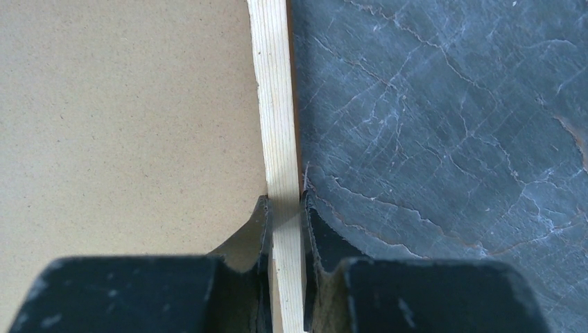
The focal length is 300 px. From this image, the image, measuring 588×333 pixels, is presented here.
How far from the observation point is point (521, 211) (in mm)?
153

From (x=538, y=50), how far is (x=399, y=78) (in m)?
0.06

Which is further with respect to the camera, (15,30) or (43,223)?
(43,223)

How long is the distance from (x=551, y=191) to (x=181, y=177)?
7.37 inches

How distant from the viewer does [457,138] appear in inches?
5.62

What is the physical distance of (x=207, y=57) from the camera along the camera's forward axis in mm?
133

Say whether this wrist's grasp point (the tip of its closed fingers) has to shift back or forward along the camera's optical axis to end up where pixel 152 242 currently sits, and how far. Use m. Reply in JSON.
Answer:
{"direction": "forward", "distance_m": 0.022}

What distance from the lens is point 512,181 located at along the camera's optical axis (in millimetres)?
148

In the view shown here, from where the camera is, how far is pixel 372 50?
0.13m

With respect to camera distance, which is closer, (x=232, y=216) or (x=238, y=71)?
(x=238, y=71)

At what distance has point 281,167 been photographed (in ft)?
0.45

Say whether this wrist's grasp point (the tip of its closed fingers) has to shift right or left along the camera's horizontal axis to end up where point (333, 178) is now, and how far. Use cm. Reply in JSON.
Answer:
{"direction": "right", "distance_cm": 2.3}

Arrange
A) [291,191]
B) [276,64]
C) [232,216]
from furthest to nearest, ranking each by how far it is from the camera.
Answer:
1. [232,216]
2. [291,191]
3. [276,64]

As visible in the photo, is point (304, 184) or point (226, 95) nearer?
point (226, 95)

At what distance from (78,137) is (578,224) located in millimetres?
259

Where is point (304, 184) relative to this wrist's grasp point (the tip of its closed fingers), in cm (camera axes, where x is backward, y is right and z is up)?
(-1.0, 0.8, 0.8)

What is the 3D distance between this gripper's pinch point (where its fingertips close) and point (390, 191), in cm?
5.3

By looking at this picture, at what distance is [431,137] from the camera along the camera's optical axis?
0.14 m

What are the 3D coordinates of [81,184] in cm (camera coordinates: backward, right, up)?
(-16.1, -11.4, -0.9)

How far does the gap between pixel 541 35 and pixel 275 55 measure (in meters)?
0.11

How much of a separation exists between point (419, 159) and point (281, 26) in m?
0.09

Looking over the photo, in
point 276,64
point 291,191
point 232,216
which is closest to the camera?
point 276,64

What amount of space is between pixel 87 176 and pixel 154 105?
0.06 m

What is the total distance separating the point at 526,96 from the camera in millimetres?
133

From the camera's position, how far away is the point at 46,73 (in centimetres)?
13.9

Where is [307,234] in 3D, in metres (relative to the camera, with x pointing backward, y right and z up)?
(-0.097, 0.005, -0.021)

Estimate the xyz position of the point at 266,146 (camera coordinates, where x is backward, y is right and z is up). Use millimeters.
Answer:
(-133, -11, 10)
